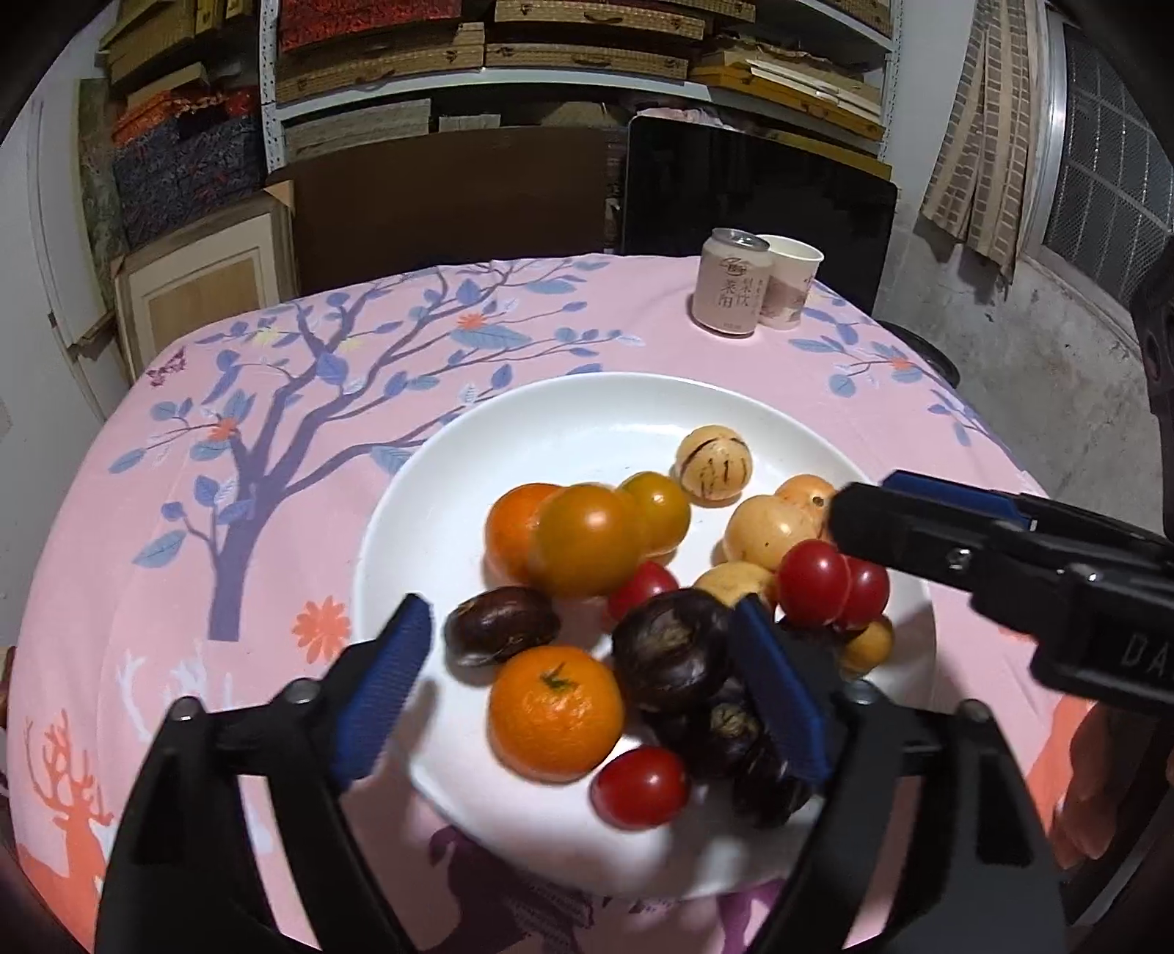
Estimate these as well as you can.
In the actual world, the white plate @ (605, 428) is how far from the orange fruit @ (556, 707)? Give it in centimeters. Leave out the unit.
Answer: 17
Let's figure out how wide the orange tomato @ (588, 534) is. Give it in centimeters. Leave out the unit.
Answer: 4
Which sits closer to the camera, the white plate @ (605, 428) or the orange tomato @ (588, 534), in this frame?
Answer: orange tomato
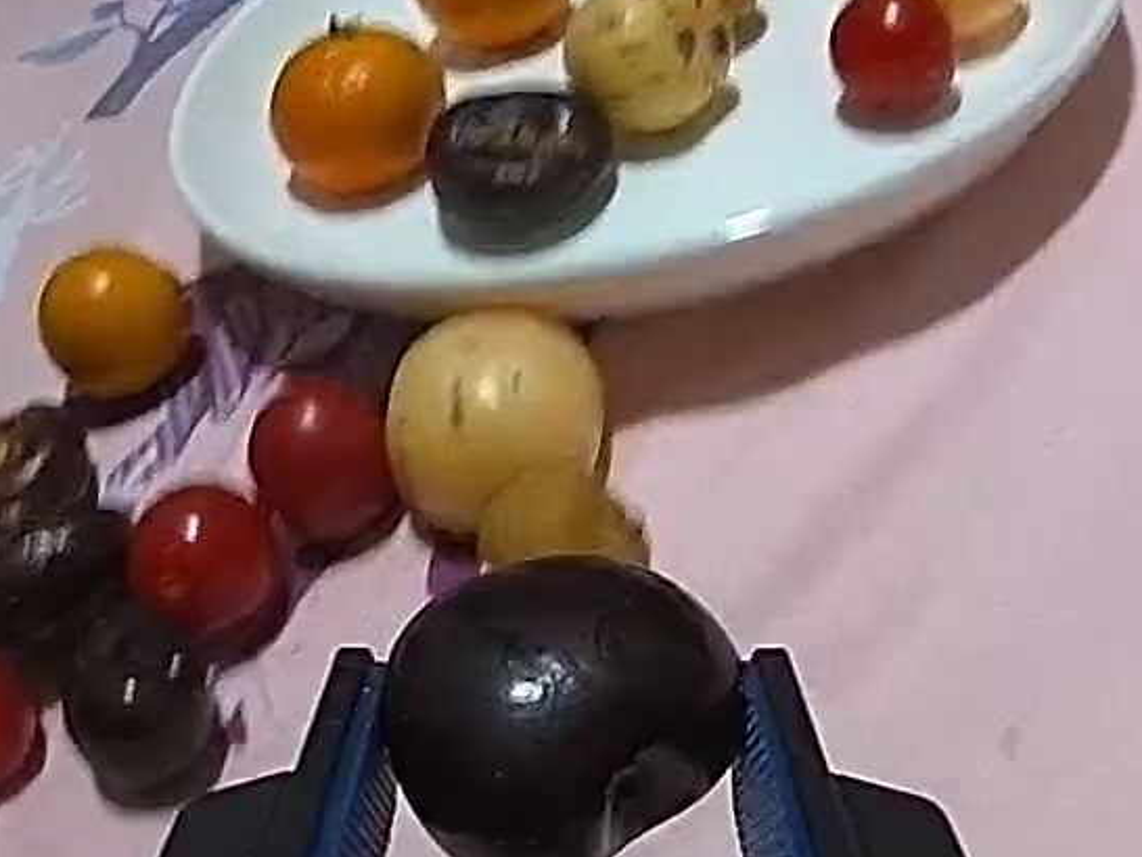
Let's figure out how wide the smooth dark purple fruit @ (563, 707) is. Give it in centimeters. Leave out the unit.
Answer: 3
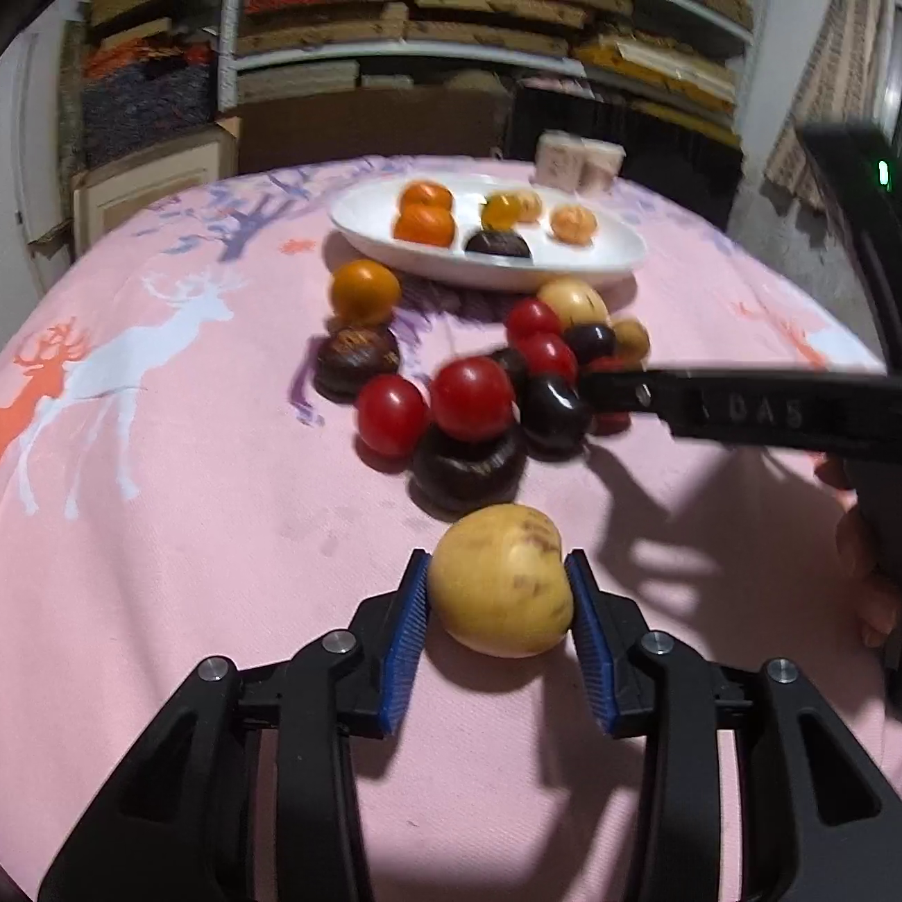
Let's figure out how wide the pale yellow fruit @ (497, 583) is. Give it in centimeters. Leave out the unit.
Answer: 3
